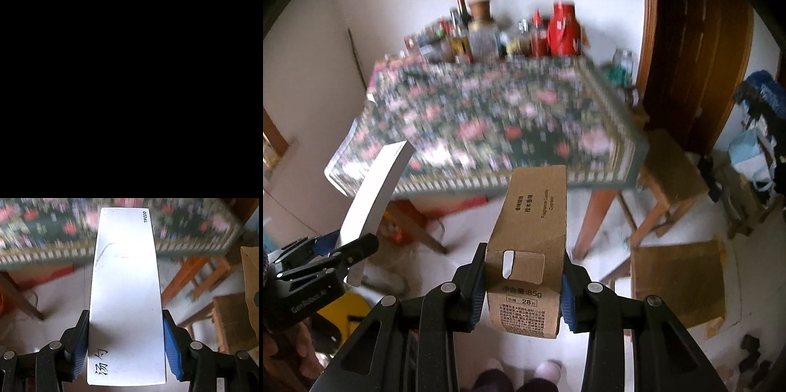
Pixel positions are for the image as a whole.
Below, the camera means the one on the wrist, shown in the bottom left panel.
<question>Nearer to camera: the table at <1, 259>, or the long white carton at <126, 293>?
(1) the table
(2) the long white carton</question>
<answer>2</answer>
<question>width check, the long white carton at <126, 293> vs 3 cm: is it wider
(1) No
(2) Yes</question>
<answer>2</answer>
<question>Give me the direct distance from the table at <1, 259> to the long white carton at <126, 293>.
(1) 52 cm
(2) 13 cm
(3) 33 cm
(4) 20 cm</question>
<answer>3</answer>
